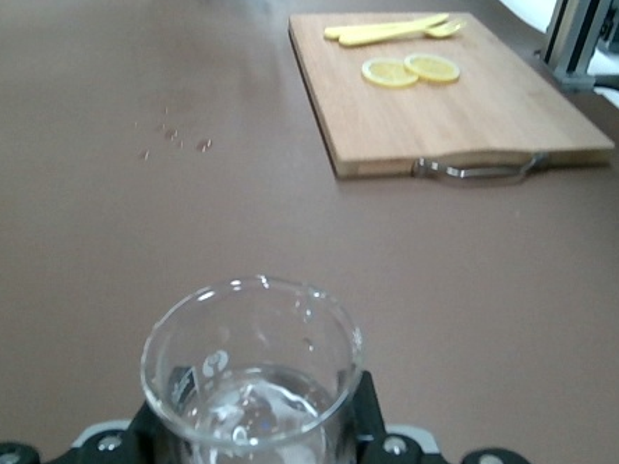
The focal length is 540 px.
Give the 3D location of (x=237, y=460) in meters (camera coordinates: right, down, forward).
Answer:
(-0.016, 0.050, 0.119)

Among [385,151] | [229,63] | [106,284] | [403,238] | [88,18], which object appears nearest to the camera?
[106,284]

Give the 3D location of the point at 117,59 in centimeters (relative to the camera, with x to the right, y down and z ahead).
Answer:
(-21.1, -19.0, 58.0)

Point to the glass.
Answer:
[251, 389]

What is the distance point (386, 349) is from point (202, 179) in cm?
19.9

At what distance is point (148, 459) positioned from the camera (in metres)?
0.12

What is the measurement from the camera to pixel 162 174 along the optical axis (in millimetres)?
418

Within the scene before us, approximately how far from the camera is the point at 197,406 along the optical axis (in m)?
0.15

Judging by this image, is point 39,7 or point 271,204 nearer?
point 271,204

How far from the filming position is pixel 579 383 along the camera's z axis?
0.946ft

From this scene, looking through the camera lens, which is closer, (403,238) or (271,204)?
(403,238)

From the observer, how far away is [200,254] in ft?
1.16

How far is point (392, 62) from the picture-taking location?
545 millimetres

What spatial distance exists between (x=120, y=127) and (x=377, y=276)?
0.27 m

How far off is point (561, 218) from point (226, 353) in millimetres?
317

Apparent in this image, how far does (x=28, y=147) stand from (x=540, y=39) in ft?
1.91

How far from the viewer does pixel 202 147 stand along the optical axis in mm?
450

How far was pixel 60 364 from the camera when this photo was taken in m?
0.29
